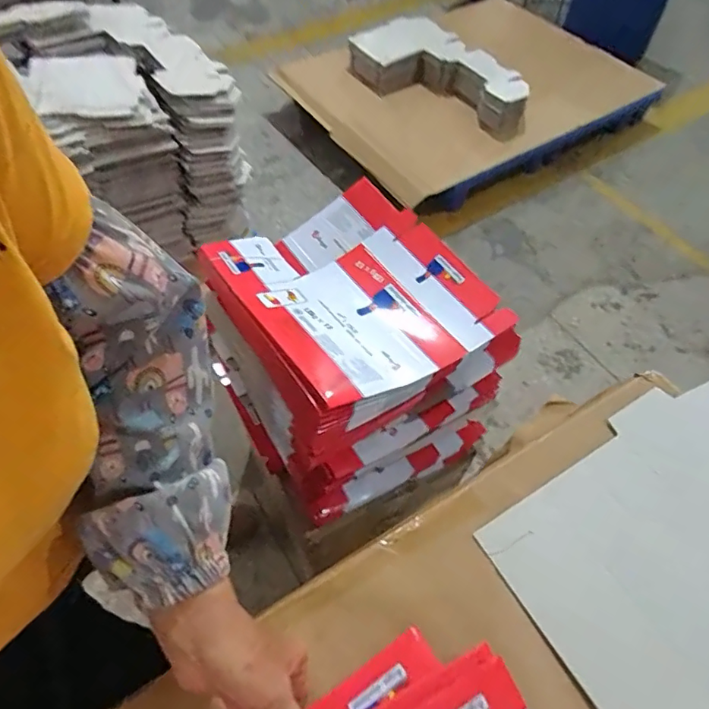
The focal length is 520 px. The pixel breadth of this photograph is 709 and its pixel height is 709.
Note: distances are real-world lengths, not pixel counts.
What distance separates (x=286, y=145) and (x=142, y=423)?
1.810 m

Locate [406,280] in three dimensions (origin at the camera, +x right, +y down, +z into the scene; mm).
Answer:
(72, -102, 720)

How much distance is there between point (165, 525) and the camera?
343 mm

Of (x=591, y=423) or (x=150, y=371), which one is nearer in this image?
(x=150, y=371)

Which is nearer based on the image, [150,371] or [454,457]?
[150,371]

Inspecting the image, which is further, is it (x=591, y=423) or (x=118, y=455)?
(x=591, y=423)

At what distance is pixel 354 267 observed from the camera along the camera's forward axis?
0.739 meters

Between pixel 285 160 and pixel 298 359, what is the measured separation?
1.542m

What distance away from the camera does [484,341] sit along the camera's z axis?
651mm

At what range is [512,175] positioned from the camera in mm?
1886

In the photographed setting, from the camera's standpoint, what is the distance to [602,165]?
1.868 m

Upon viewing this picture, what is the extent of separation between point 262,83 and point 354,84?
437 mm

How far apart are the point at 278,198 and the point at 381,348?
1.330 m

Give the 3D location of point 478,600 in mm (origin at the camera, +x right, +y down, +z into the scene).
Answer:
(114, 225, 482)

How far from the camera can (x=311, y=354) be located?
0.616 metres

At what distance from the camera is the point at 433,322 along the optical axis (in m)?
0.676

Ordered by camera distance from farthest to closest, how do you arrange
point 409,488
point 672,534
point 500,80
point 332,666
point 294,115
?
point 294,115 → point 500,80 → point 409,488 → point 672,534 → point 332,666

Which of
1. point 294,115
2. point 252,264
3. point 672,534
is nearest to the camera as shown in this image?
point 672,534

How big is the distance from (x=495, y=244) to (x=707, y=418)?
118.3 centimetres

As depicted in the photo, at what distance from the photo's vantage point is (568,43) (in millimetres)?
2087

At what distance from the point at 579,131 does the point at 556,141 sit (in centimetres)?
8.3

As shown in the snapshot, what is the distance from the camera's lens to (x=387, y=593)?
0.492 m

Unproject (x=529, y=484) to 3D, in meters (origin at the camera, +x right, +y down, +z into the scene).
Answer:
(0.184, 0.137, 0.550)
